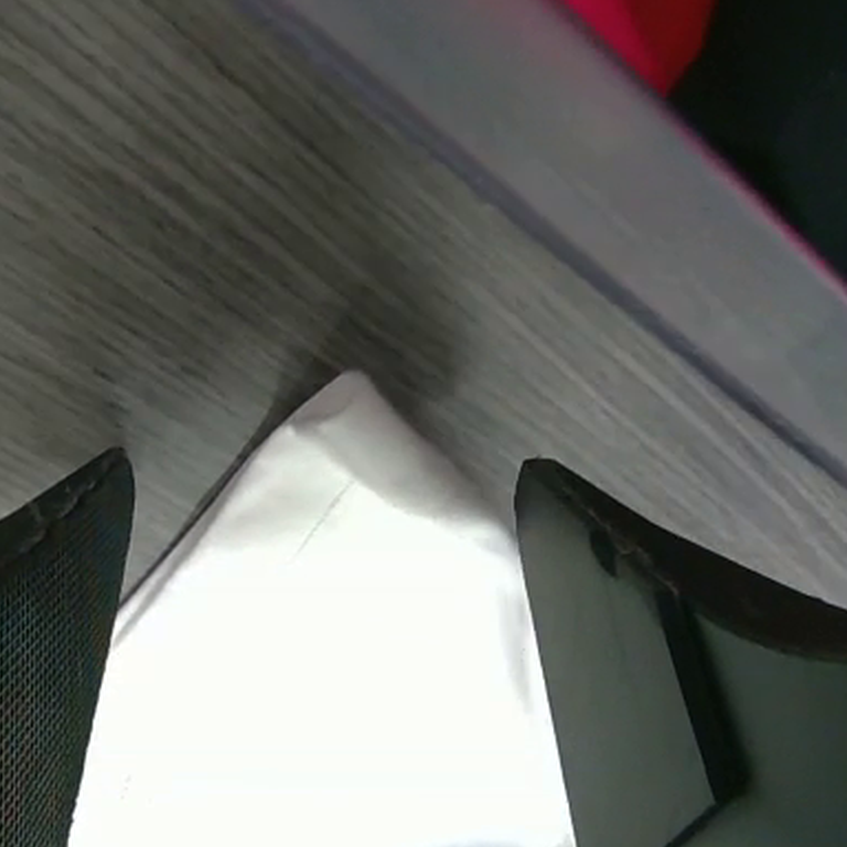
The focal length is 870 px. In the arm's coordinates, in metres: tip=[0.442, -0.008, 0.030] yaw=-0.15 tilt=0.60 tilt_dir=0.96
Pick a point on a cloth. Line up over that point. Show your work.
Cloth: at (320, 724)
Spot straight below the gripper: (308, 442)
Error right in the image ≈ 0.002 m
Error up in the image ≈ -0.069 m
Image right, in the arm's axes = (cos(yaw), sin(yaw)) = (cos(-0.15), sin(-0.15)) = (0.989, -0.149)
Image up, in the arm's axes = (-sin(yaw), cos(yaw)) = (0.149, 0.989)
Move = error right × image right + error up × image up = 0.002 × (0.989, -0.149) + (-0.069) × (0.149, 0.989) = (-0.008, -0.069) m
Target = tip + move = (0.442, -0.008) + (-0.008, -0.069) = (0.434, -0.077) m
Distance to move = √((-0.008)² + (-0.069)²) = 0.069 m
Lined up already (within 0.02 m)? 0.069 ≥ 0.02, so no
